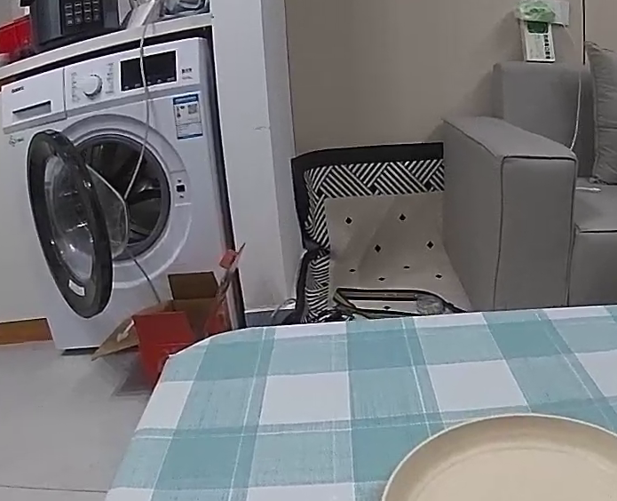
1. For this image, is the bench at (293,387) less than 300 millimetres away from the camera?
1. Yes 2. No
2
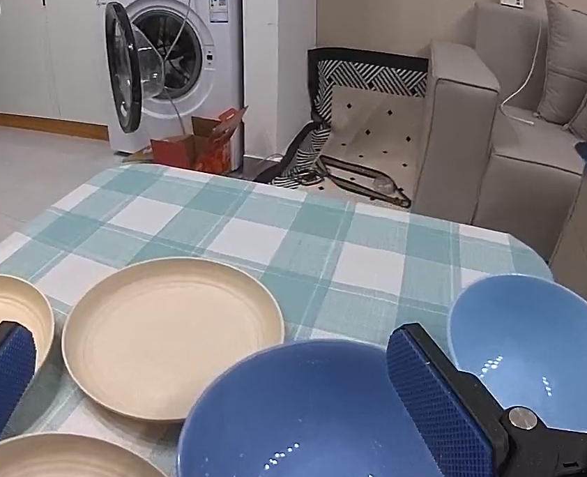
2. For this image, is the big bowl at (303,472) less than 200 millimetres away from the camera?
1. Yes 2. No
2
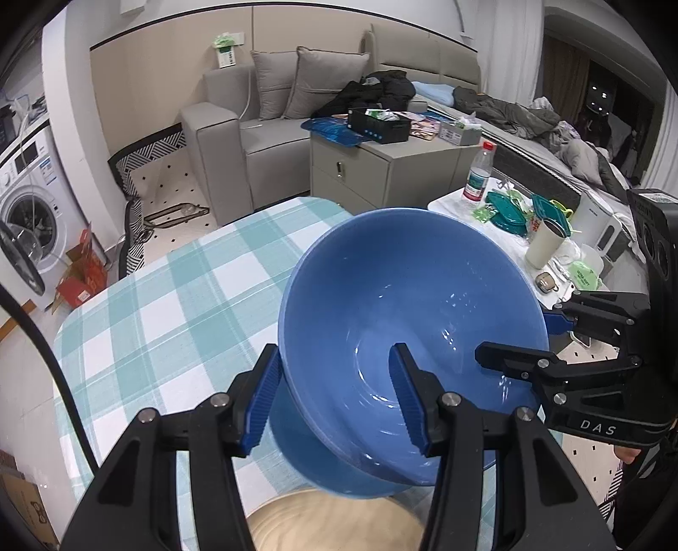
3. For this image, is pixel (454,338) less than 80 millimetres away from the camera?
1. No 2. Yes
1
